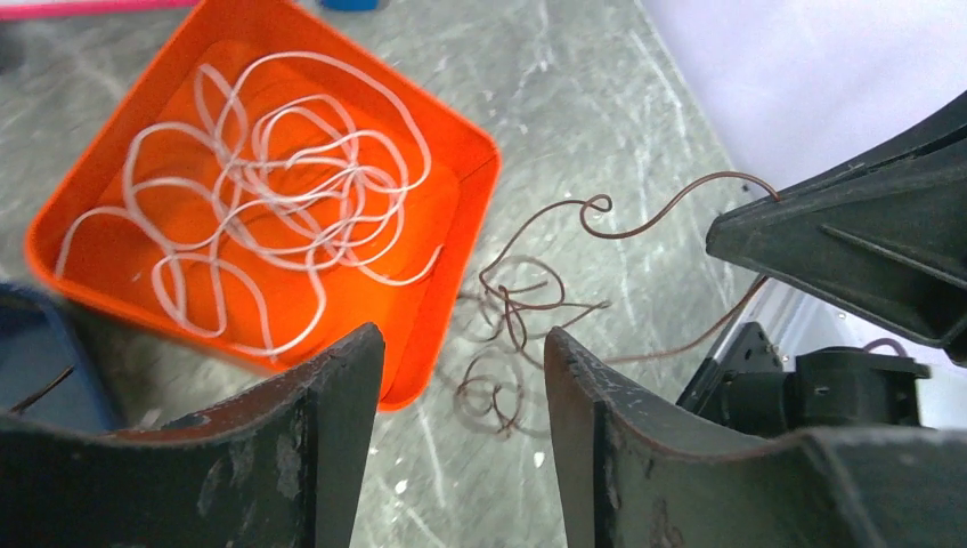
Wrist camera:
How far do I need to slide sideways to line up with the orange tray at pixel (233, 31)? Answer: Looks like 14.3 cm to the left.
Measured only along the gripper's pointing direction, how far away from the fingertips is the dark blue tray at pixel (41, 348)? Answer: Close to 3.4 cm.
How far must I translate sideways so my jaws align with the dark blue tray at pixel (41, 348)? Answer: Roughly 19.9 cm to the left.
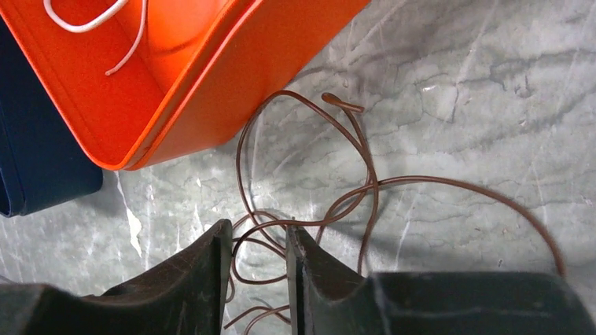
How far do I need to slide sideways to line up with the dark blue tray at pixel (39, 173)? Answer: Looks like 14.3 cm to the left.
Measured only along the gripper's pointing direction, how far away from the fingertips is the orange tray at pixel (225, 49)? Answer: Close to 0.7 cm.
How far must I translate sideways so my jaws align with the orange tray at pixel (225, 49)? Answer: Roughly 0.7 cm to the left.
